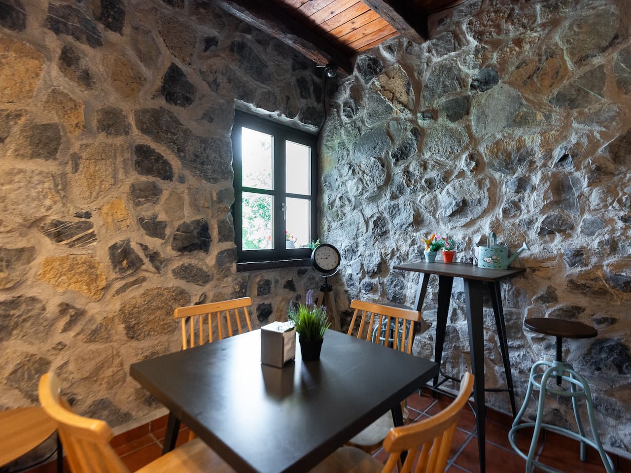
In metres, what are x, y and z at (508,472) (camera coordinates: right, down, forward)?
(0.94, 1.14, 1.56)

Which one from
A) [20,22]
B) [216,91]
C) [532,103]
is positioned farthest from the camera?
[216,91]

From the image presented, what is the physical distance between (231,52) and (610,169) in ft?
7.74

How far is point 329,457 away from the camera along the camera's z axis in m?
1.09

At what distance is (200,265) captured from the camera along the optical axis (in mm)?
2124

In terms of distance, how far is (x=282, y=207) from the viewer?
2.73 m

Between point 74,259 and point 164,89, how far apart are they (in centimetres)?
108

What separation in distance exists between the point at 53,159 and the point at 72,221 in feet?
1.00

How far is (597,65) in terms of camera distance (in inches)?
65.8

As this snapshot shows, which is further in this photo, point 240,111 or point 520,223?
point 240,111

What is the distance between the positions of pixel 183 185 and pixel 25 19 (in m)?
1.00

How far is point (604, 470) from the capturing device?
5.11ft

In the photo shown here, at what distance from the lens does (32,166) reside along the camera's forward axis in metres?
1.55

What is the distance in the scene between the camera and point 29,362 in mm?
1550

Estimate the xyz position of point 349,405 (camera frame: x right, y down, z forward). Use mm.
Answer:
(96, 470, 905)

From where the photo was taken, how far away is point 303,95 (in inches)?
108

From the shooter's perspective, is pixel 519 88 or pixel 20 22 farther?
pixel 519 88

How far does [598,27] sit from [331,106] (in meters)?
1.82

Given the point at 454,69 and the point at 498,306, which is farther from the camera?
the point at 454,69

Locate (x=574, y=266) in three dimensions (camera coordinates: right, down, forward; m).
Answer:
(1.40, 0.16, 1.72)

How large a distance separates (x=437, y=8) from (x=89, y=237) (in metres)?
2.57

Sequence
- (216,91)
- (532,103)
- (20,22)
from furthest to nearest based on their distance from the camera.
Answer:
(216,91) > (532,103) > (20,22)

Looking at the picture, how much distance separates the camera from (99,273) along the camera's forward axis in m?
1.73
